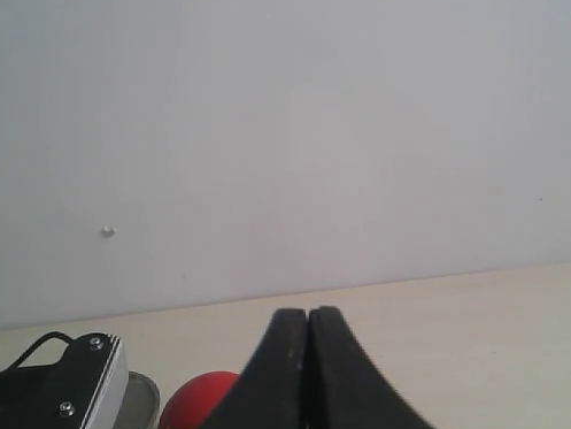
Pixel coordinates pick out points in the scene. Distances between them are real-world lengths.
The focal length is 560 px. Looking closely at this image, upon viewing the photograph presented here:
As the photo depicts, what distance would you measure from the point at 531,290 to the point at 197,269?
16.24 inches

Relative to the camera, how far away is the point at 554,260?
0.647 meters

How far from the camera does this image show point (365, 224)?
0.684 meters

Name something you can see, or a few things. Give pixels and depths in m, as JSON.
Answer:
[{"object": "red button", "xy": [195, 404], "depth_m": 0.437}]

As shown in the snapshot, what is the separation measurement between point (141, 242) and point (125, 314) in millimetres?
116

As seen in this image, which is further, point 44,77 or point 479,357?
point 44,77

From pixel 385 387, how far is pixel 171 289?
0.723m

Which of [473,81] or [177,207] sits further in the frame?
[177,207]

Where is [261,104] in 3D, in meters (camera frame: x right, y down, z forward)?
(-0.028, -0.129, 0.658)

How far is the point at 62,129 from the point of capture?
0.732 metres

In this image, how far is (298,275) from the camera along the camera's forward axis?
73.2cm

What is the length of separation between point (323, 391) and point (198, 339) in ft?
2.024

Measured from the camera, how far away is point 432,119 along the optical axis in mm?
618

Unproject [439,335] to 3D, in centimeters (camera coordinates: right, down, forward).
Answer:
(15.2, 11.9, 56.3)

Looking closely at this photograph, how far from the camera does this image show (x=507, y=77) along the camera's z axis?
585 mm

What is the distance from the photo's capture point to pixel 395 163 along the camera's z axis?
0.647 m

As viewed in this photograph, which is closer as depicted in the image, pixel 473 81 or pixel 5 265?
pixel 473 81

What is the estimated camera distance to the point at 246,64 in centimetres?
64.4
